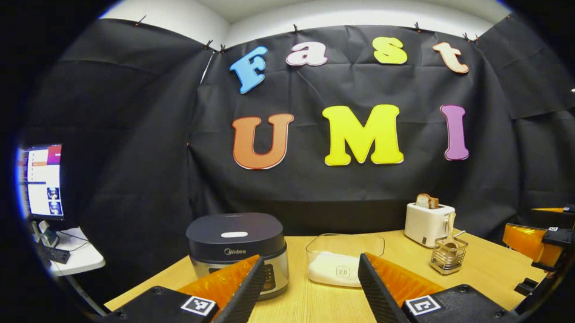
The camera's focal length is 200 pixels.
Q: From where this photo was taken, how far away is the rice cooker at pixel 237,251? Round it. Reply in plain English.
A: The photo places the rice cooker at pixel 237,251 at a depth of 28cm.
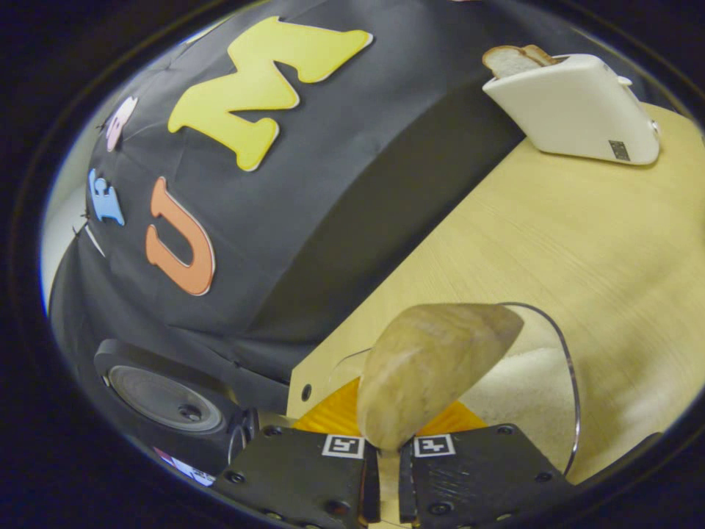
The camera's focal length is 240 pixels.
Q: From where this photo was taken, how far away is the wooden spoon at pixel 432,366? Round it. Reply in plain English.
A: The photo places the wooden spoon at pixel 432,366 at a depth of 6cm.
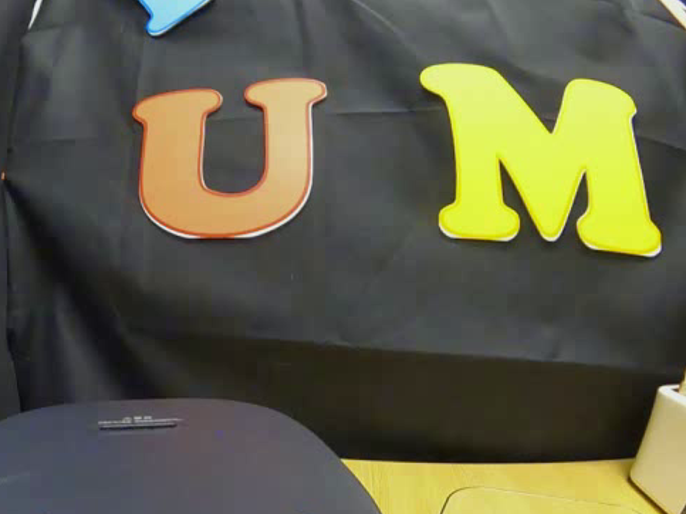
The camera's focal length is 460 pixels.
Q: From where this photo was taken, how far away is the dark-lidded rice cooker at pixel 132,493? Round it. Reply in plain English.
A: The photo places the dark-lidded rice cooker at pixel 132,493 at a depth of 14cm.
